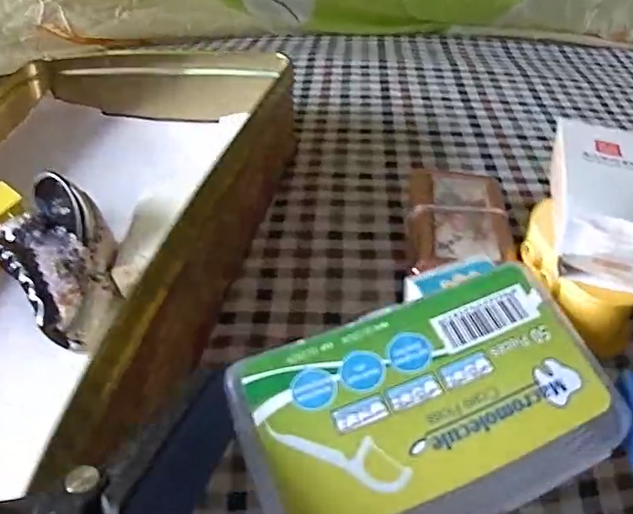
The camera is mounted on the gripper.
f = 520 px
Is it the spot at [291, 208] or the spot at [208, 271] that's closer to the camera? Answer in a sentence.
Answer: The nearer to the camera, of the spot at [291, 208] and the spot at [208, 271], is the spot at [208, 271].
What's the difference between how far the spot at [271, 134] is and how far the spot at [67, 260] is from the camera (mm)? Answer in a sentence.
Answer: The spot at [271, 134] is farther from the camera than the spot at [67, 260] by 68 mm.
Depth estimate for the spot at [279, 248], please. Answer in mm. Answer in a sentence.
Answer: The spot at [279, 248] appears at a camera distance of 226 mm.
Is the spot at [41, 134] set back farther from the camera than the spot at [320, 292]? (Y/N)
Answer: Y
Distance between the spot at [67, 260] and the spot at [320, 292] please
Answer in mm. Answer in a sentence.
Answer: The direct distance between the spot at [67, 260] and the spot at [320, 292] works out to 99 mm.
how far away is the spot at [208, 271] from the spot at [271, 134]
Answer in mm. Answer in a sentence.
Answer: Going straight from the spot at [271, 134] to the spot at [208, 271] covers 86 mm.
